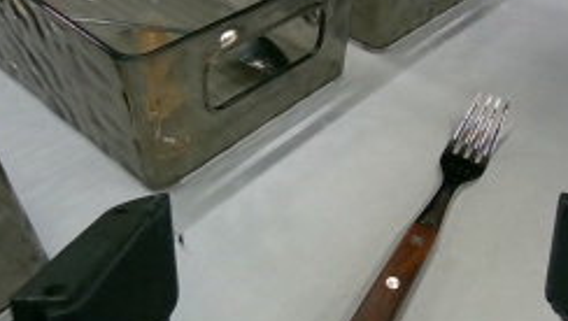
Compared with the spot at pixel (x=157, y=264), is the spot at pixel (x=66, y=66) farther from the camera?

Yes.

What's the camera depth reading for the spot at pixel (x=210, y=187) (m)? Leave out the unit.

0.255

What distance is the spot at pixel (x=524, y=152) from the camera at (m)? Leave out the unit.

0.281

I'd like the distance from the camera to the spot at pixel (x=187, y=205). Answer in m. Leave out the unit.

0.246

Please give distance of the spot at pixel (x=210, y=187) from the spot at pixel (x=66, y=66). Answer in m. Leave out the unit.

0.086

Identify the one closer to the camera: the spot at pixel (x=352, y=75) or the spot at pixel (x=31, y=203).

spot at pixel (x=31, y=203)

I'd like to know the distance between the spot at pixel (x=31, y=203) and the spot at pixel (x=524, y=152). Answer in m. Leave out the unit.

0.260

